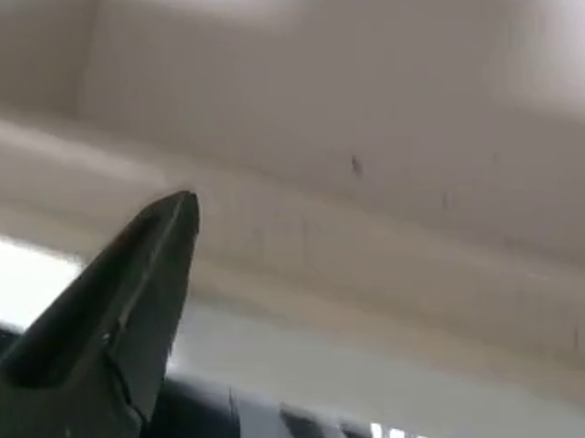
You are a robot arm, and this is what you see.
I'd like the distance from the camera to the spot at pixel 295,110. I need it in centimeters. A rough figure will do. Approx. 28cm.
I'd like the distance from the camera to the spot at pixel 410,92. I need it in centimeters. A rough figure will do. Approx. 27cm.
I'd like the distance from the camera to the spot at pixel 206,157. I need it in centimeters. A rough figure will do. Approx. 29cm.
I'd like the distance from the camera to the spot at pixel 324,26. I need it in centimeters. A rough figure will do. Approx. 28cm.
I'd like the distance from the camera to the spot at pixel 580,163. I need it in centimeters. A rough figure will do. Approx. 26cm.
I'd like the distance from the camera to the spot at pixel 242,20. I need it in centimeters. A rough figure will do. Approx. 29cm.
